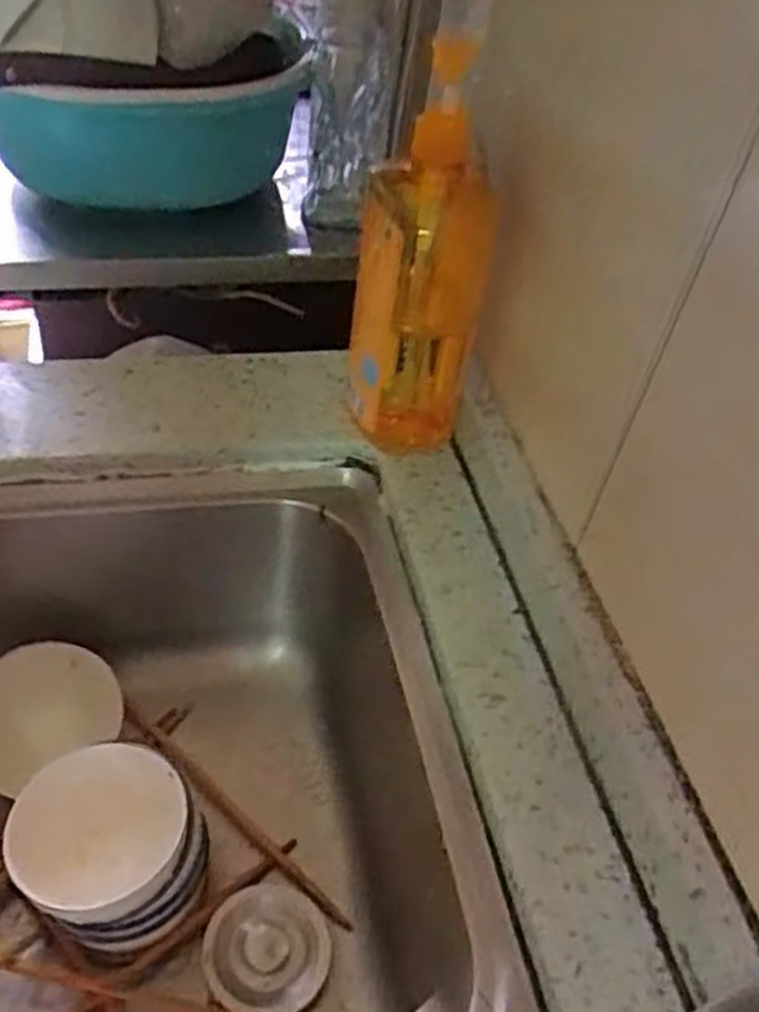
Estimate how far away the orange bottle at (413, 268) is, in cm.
59.6
